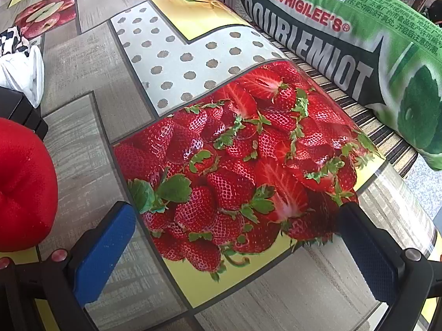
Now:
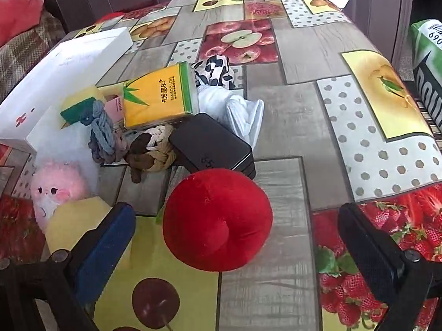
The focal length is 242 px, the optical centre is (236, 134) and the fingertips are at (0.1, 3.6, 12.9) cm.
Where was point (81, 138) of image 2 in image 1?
out of view
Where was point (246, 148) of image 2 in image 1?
[18, 97]
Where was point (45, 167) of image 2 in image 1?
out of view
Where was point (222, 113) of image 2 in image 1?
[3, 76]
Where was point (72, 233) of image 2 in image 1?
out of view
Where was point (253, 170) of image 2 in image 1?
[40, 122]
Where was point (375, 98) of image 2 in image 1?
[174, 11]
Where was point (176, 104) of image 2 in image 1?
out of view
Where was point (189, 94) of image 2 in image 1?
out of view
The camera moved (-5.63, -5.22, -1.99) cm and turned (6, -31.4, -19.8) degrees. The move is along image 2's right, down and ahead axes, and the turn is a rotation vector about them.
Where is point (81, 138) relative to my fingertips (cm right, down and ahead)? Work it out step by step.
Match in image 1: out of view, so can't triangulate
Estimated depth ≈ 24.5 cm
Right of the camera ≈ -18.4 cm
Down from the camera ≈ 0.5 cm
From the fingertips = (right, down, depth) − fingertips = (-18.4, 0.5, 24.5) − (0.1, 3.6, 12.9) = (-18.5, -3.1, 11.6) cm
Would closing now pinch that exact spot? no
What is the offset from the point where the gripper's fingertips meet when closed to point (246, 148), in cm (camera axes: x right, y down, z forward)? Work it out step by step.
Match in image 1: (18, 97)
Lens distortion: too large to triangulate
Estimated depth ≈ 18.0 cm
Right of the camera = (x − centre x) × depth ÷ focal length = (246 − 236) × 18.0 ÷ 242 = 0.7 cm
Down from the camera = (y − centre y) × depth ÷ focal length = (148 − 134) × 18.0 ÷ 242 = 1.0 cm
From the fingertips = (right, down, depth) − fingertips = (0.7, 1.0, 18.0) − (0.1, 3.6, 12.9) = (0.6, -2.6, 5.1) cm
Would closing now pinch that exact spot? no
